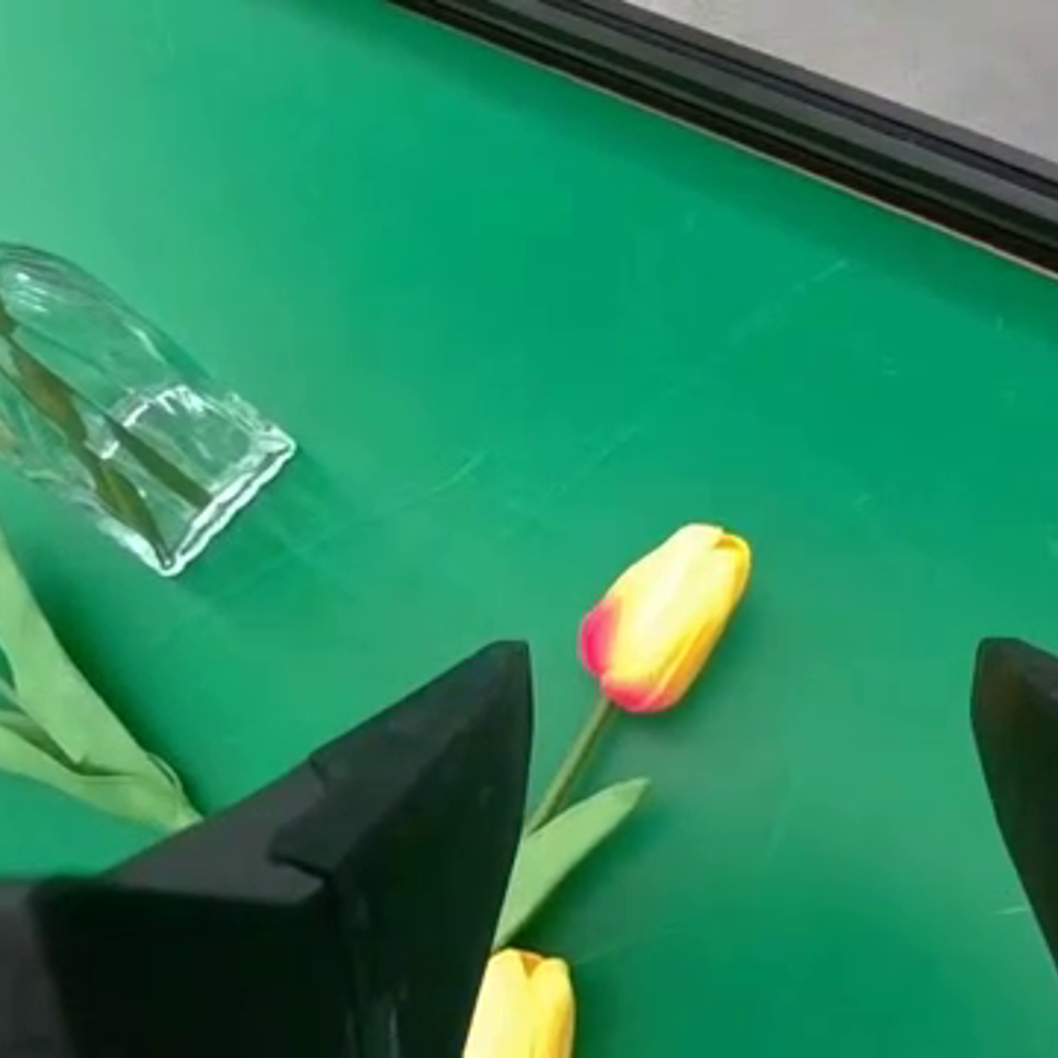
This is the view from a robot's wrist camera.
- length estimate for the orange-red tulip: 5.0cm
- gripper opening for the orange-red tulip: 2.8cm
